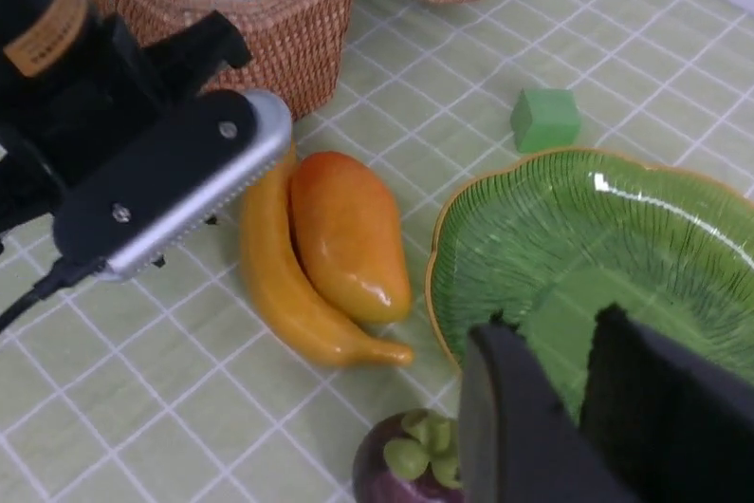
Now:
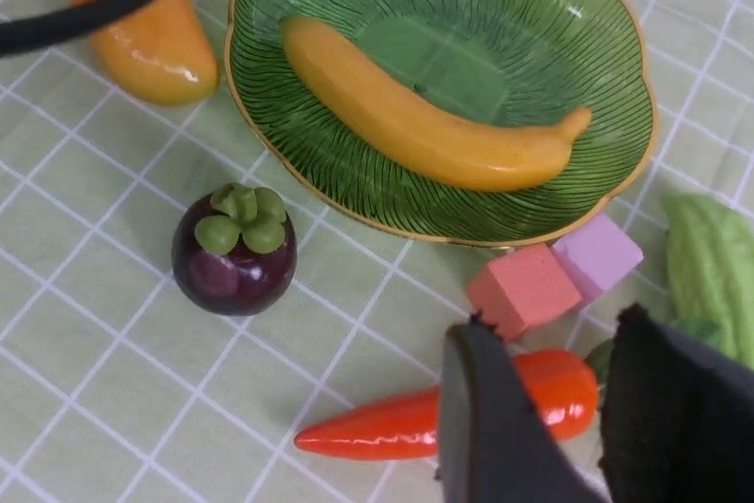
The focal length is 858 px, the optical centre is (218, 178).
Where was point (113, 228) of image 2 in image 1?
[296, 429]
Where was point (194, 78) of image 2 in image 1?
[388, 301]
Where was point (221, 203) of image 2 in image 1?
[413, 427]
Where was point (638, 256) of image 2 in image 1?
out of view
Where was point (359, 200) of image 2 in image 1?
hidden
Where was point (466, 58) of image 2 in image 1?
[669, 321]
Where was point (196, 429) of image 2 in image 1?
out of view
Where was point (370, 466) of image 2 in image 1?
out of view
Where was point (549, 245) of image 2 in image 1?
out of view
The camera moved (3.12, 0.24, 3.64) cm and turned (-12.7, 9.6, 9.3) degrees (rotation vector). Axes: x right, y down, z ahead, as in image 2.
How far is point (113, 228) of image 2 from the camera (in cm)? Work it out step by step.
Match in image 1: (296, 429)
Lens distortion: small
Without the rotation = (296, 429) rotated by (12.7, -9.6, -9.3) degrees = (175, 228)
Shift in x = 175 − 113 = 62 px
Pixels from centre = 175 − 218 = -43 px
Depth = (focal length × move right − pixels from centre × move ahead) / shift = (858 × 3.12 − (-43) × 3.64) / 62 = (2676.96 − (-156.52)) / 62 = 2833.48 / 62 = 45.7 cm
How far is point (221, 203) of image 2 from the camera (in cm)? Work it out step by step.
Match in image 1: (413, 427)
Lens distortion: small
Without the rotation = (413, 427) rotated by (12.7, -9.6, -9.3) degrees = (282, 206)
Shift in x = 282 − 221 = 61 px
Pixels from centre = 282 − 218 = 64 px
Depth = (focal length × move right − pixels from centre × move ahead) / shift = (858 × 3.12 − 64 × 3.64) / 61 = (2676.96 − 232.96) / 61 = 2444 / 61 = 40.1 cm
